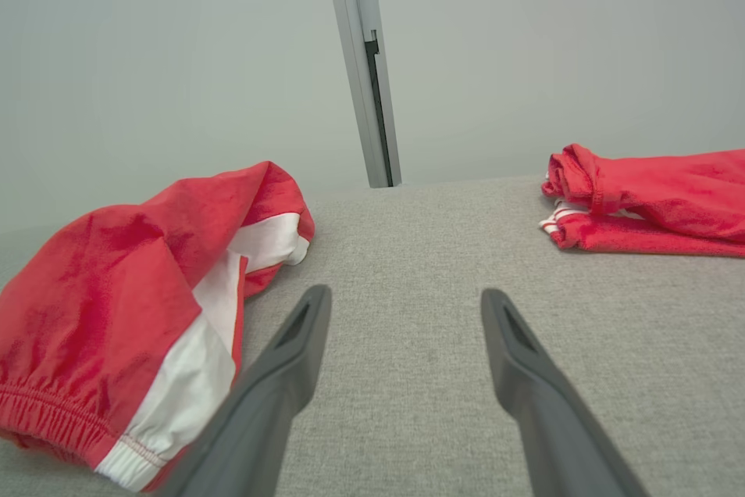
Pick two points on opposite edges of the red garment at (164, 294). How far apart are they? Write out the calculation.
Actual span ≈ 21.6 cm
Opposite edges: (22, 446), (282, 170)
Span in pixels = sqrt((282 - 22)^2 + (446 - 170)^2) = 379 px
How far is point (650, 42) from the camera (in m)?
0.56
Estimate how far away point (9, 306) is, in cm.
16.2
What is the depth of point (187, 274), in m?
0.20
